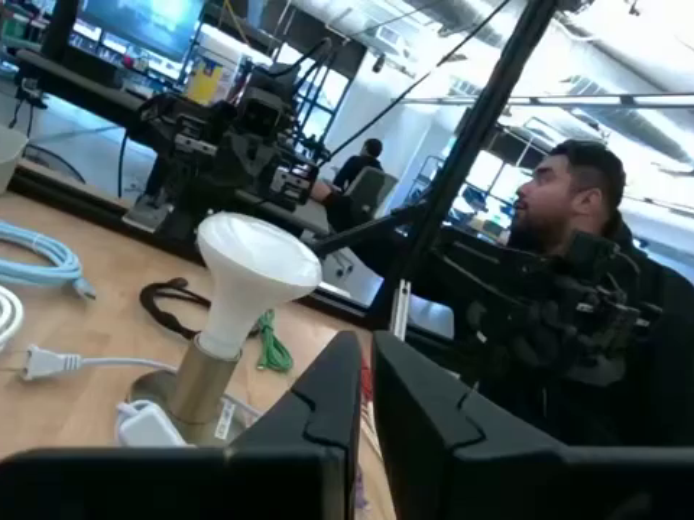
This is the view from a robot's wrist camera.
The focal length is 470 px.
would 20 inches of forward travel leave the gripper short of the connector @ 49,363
No
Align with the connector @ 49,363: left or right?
Left
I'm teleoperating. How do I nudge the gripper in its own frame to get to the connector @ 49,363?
8.4 inches to the left / 5.3 inches down / 8.2 inches forward
